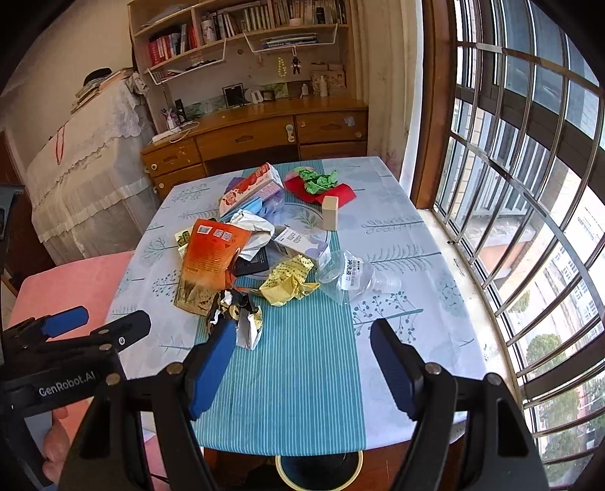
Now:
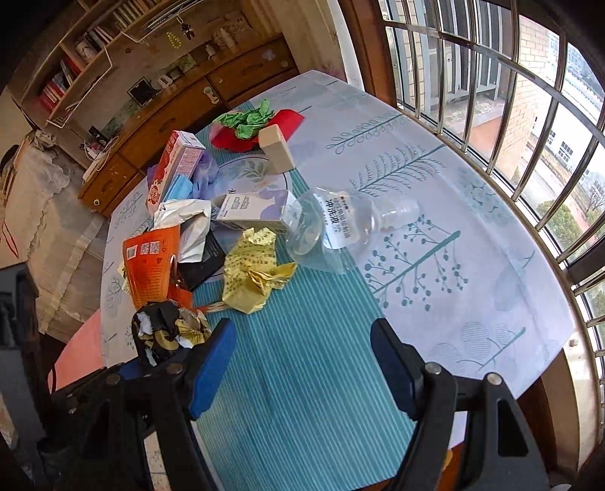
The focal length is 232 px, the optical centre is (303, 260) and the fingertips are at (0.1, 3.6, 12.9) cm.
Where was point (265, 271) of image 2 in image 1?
[299, 282]
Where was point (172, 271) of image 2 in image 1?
[233, 258]
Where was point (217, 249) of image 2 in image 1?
[264, 258]
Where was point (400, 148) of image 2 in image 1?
[409, 245]
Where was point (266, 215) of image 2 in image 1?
[309, 253]
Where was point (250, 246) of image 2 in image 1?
[298, 264]
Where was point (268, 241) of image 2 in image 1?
[309, 267]
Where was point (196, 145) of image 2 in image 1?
[278, 183]
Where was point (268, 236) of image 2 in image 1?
[309, 264]
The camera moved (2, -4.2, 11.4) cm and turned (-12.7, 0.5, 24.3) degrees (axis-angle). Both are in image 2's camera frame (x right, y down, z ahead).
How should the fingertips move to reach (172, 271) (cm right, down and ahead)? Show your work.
In image 1: (233, 258)
Lens distortion: too large to triangulate
Depth ≈ 20.3 cm
Right of the camera ≈ -12.9 cm
Down from the camera ≈ 1.1 cm
From the fingertips = (right, down, depth) − fingertips = (-12.9, 1.1, 20.3) − (0.1, 3.6, 12.9) = (-13.0, -2.5, 7.4) cm
Between the fingers? no
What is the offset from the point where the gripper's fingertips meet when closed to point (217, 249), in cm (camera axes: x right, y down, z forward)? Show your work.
In image 1: (264, 258)
Lens distortion: too large to triangulate
Depth ≈ 25.5 cm
Right of the camera ≈ -9.9 cm
Down from the camera ≈ -1.3 cm
From the fingertips = (right, down, depth) − fingertips = (-9.9, -1.3, 25.5) − (0.1, 3.6, 12.9) = (-10.0, -4.9, 12.6) cm
Between the fingers? no
